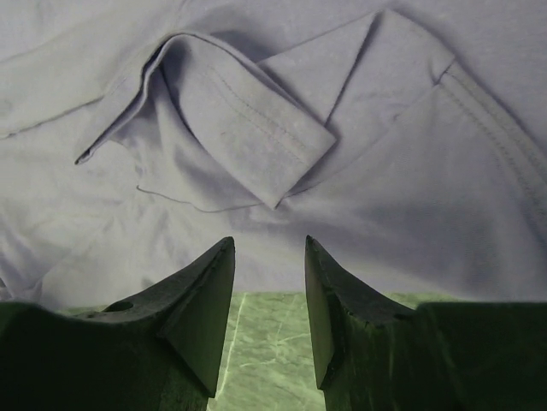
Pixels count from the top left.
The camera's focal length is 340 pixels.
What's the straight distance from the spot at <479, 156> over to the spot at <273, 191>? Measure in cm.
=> I'd say 9.2 centimetres.
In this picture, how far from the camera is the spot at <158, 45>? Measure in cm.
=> 15.8 centimetres or so.
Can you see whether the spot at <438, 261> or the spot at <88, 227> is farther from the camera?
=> That's the spot at <88, 227>.
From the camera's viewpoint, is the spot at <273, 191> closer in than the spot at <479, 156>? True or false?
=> False.
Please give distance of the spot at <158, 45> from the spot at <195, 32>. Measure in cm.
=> My estimate is 1.9 centimetres.
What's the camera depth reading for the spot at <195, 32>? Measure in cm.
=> 15.3 centimetres.
